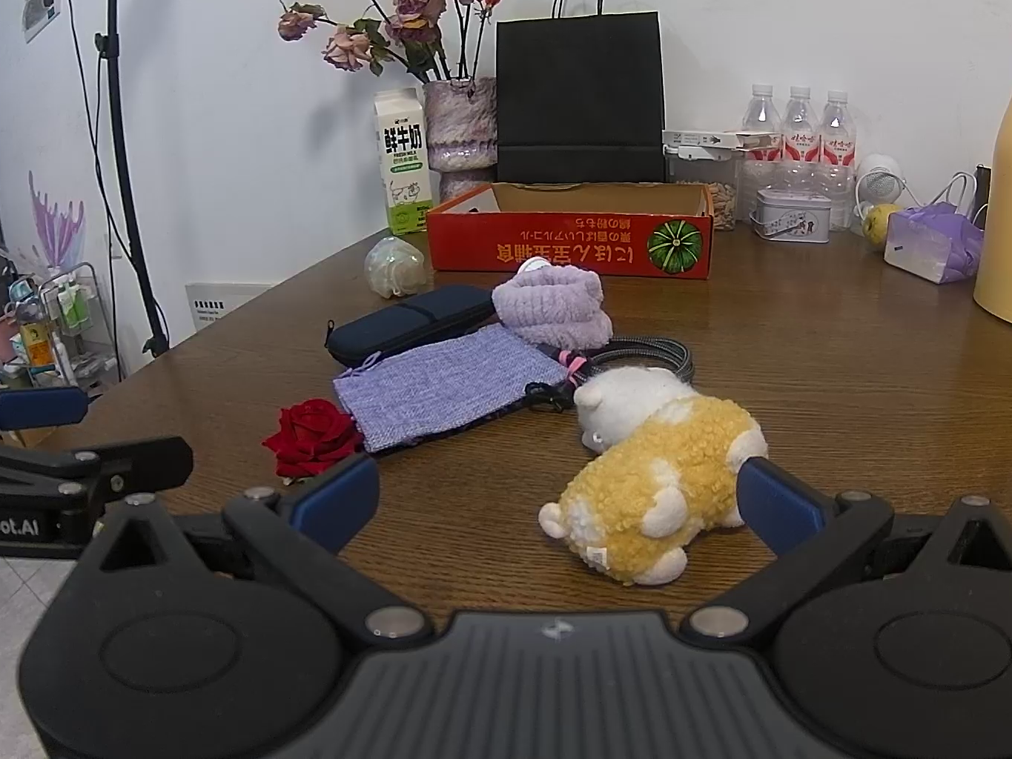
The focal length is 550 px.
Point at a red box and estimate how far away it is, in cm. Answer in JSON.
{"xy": [605, 228], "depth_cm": 58.3}
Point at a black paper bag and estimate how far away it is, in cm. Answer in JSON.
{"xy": [580, 94], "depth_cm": 75.3}
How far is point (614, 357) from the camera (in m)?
0.417
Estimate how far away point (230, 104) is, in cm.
101.2
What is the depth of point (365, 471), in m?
0.119
